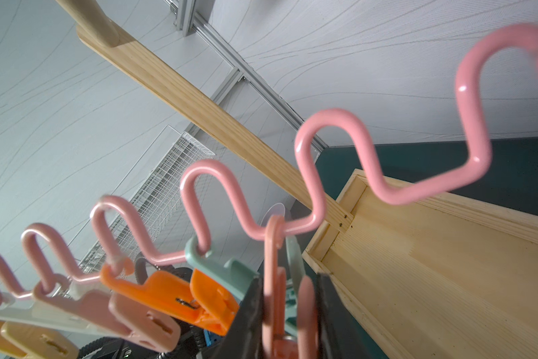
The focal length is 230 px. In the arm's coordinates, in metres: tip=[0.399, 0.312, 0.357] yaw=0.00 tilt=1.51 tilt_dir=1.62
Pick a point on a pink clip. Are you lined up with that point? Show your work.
Pink clip: pixel (273, 298)
Where the gripper would land if lowered straight down: (288, 288)
Error right in the picture ≈ 0.001 m
Error up in the picture ≈ -0.008 m
Picture right, in the arm's axes = (cos(yaw), sin(yaw)) = (cos(0.00), sin(0.00)) = (1.000, 0.000)
Picture up, in the arm's axes = (-sin(yaw), cos(yaw)) = (0.000, 1.000)
Move = error right × picture right + error up × picture up = 0.001 × (1.000, 0.000) + (-0.008) × (0.000, 1.000) = (0.001, -0.008) m
New position = tip + move = (0.399, 0.312) + (0.001, -0.008) = (0.400, 0.304) m
Length of the move = √(0.001² + (-0.008)²) = 0.008 m
Lined up (within 0.02 m)? 0.008 < 0.02, so yes
